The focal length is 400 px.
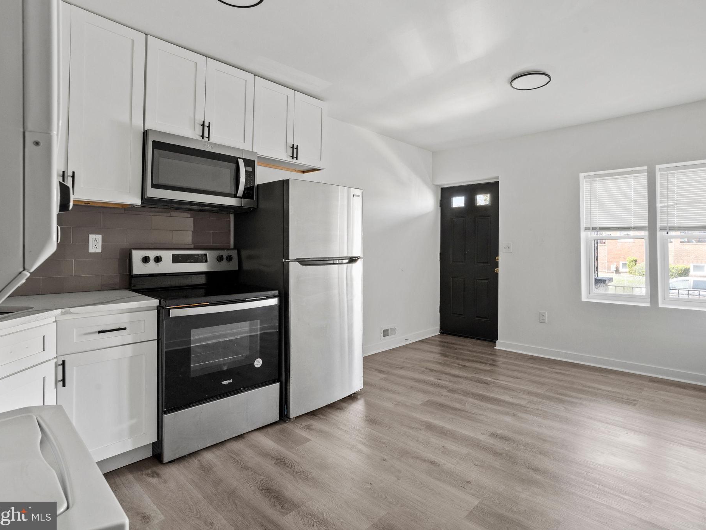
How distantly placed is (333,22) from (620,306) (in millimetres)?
3613

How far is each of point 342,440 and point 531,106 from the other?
10.7 feet

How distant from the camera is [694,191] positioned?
11.3 ft

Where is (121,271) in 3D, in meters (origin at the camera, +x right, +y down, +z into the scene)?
(-1.54, 0.05, 2.70)

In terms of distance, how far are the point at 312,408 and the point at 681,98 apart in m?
4.01

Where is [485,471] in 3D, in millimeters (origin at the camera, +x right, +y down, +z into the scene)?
(706, 1103, 2087)

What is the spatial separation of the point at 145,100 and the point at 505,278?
3955mm

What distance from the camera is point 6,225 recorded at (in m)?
0.50

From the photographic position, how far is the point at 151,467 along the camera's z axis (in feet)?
7.24

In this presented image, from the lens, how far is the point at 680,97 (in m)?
3.29

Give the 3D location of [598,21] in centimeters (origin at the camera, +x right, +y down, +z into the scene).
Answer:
(142, -140, 223)

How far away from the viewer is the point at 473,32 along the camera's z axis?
238 centimetres

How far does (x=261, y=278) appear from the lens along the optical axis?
297 centimetres

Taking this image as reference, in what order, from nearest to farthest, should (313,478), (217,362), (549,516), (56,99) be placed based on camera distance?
(56,99) < (549,516) < (313,478) < (217,362)

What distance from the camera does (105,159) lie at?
231 cm

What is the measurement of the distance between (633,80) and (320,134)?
2497mm

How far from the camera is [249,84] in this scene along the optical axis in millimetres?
2886

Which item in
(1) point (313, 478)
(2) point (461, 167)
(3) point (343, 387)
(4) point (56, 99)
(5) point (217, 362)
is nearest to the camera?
(4) point (56, 99)

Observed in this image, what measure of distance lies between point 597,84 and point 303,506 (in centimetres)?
356

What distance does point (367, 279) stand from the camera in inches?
173

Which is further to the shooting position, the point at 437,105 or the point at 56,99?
the point at 437,105

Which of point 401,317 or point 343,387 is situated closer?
point 343,387

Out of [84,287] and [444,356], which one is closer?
[84,287]
